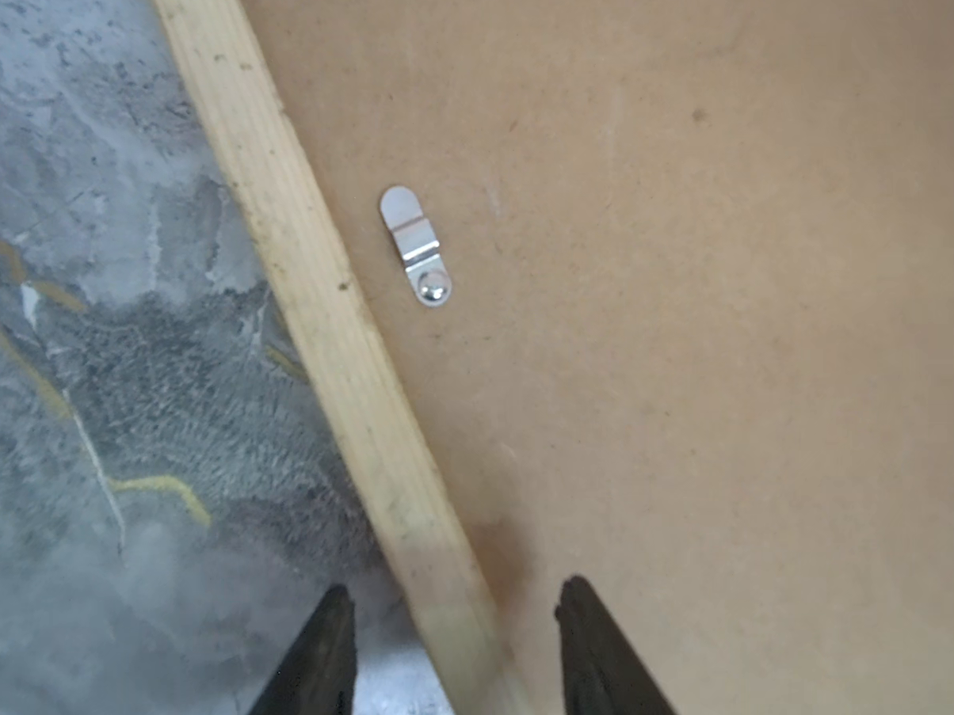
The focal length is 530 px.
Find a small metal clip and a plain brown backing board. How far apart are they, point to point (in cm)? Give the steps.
Small metal clip: at (416, 237), depth ≈ 10.9 cm
Plain brown backing board: at (791, 96), depth ≈ 13.3 cm
Difference in the image plane ≈ 9.9 cm
Depth difference = 13.3 - 10.9 = 2.4 cm
Straight-line distance = sqrt(difference in the image plane^2 + depth difference^2) = sqrt(9.9^2 + 2.4^2) = 10.2 cm
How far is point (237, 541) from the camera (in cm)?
10.8
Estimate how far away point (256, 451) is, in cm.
10.9
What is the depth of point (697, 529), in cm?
12.0
